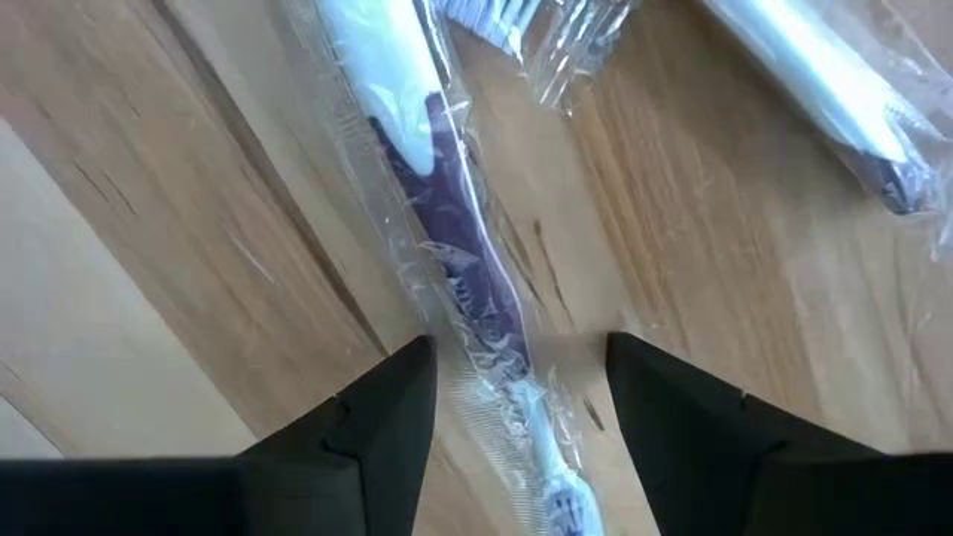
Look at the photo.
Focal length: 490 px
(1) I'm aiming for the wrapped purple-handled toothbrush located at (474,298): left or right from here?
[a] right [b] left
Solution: b
